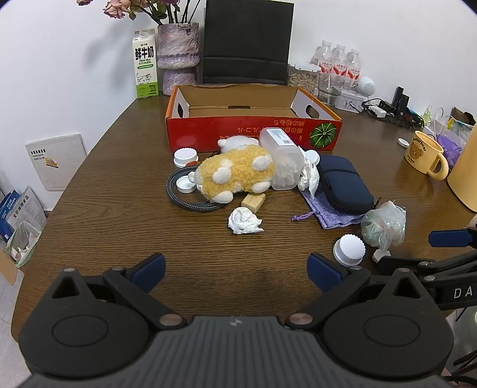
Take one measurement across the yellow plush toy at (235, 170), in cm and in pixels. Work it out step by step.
Physical size ≈ 9.6 cm
Opposite edges: (206, 198), (262, 147)
Apparent size = sqrt((262 - 206)^2 + (198 - 147)^2) = 76 px
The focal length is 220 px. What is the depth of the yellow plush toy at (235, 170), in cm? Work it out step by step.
Depth = focal length * physical size / apparent size = 220 * 9.6 / 76 = 27.8 cm
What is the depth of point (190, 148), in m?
0.382
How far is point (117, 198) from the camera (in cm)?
30.1
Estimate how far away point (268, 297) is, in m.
0.212
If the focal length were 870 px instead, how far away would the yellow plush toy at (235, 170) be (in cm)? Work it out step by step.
Depth = focal length * physical size / apparent size = 870 * 9.6 / 76 = 109.9 cm
